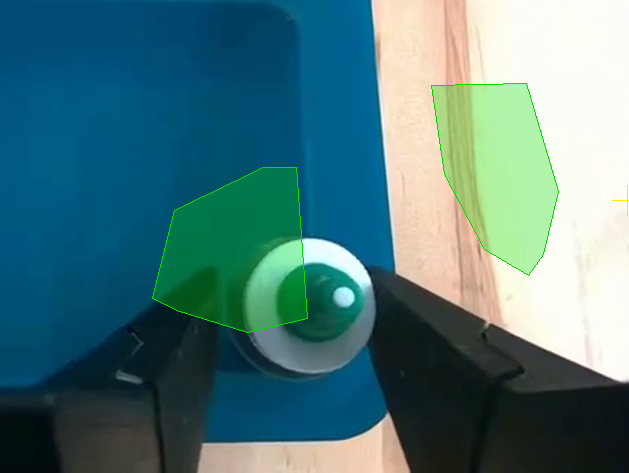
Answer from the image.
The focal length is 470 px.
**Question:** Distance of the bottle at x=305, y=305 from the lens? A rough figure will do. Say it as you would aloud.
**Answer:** Three inches

